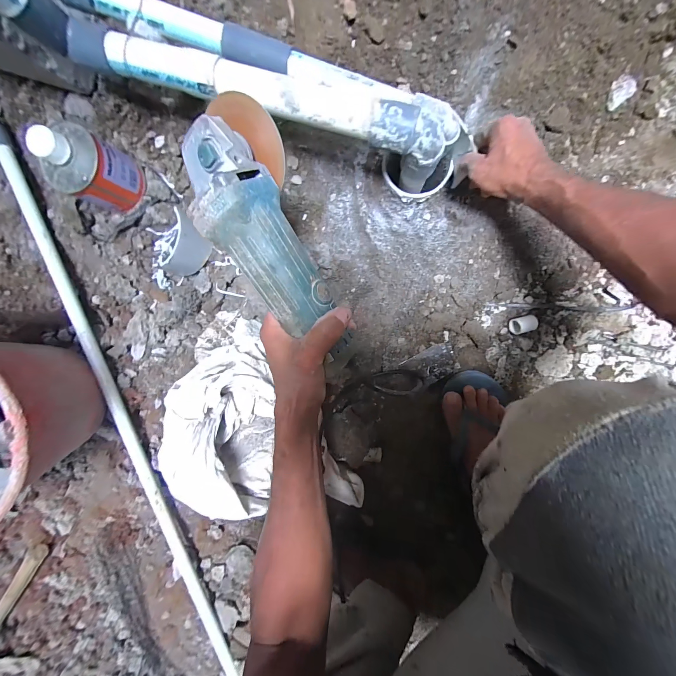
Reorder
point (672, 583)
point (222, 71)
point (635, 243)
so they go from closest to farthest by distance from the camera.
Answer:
point (672, 583) < point (635, 243) < point (222, 71)

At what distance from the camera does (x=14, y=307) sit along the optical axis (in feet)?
1.784

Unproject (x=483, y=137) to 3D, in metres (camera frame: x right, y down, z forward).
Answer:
(0.199, -0.274, 0.387)

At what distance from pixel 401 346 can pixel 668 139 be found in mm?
515

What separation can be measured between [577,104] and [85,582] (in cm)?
127.4

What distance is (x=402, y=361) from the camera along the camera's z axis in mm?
479

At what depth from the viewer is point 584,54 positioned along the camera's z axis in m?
0.422

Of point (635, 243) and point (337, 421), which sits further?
point (337, 421)

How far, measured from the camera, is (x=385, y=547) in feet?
1.701

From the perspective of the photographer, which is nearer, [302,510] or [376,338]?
[302,510]

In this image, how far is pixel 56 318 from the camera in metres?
0.531

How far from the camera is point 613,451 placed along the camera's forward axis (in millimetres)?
105

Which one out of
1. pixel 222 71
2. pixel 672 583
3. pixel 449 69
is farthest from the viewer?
pixel 449 69

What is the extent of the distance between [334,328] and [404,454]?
0.387 meters

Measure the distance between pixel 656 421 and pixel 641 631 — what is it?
0.065 meters

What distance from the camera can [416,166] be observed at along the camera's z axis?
38.8 cm

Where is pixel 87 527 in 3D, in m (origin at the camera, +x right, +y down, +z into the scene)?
(-0.530, 0.401, 0.600)

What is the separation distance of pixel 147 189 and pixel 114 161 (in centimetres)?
5.6

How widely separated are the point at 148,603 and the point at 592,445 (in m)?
0.895

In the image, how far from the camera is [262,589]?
28.5cm

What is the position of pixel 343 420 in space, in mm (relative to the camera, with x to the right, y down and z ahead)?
(10, 139, 480)

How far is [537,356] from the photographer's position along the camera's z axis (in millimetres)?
485

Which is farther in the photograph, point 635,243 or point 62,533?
point 62,533
